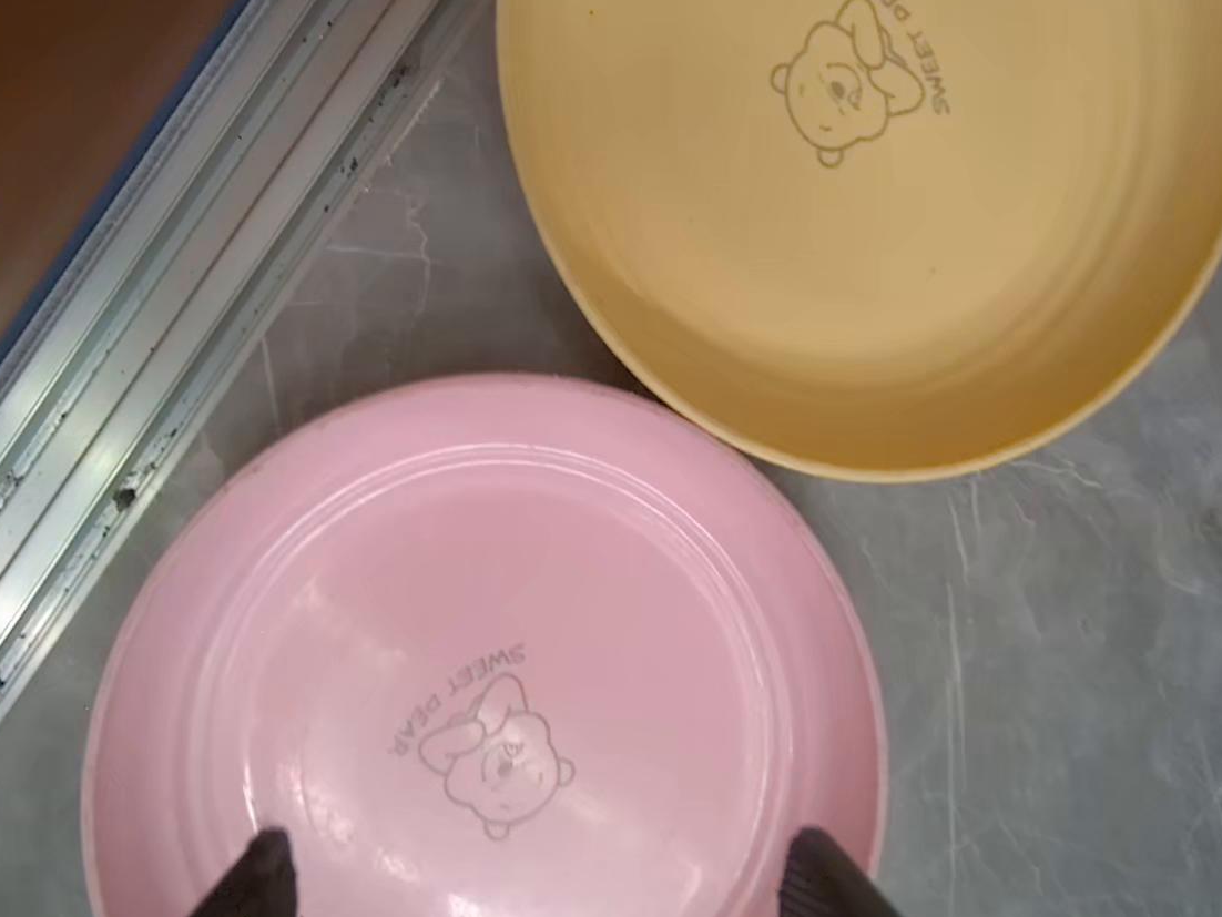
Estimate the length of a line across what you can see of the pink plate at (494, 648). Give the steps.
Real size ~ 19.9 cm
Edges: (88, 751), (884, 751)
Apparent size = 884 - 88 = 796 px
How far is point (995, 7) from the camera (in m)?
0.207
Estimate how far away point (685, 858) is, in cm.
22.0
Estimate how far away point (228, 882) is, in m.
0.082
